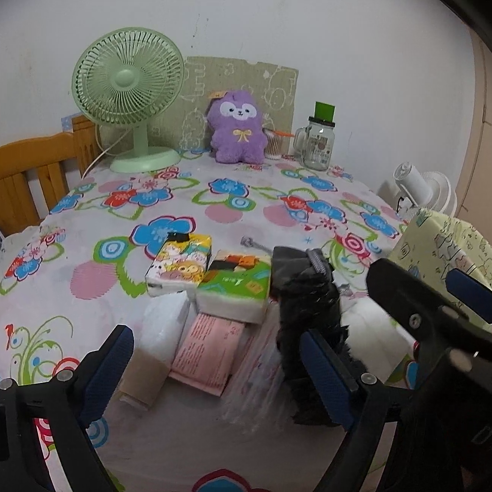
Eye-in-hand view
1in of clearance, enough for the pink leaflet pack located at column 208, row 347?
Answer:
No
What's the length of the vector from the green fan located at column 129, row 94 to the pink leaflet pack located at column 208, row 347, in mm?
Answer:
429
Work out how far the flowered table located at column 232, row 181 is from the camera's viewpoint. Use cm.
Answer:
42.4
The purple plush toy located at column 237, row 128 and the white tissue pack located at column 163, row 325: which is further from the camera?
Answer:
purple plush toy
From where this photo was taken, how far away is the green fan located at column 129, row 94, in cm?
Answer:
32.0
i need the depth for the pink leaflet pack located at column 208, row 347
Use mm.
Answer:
165
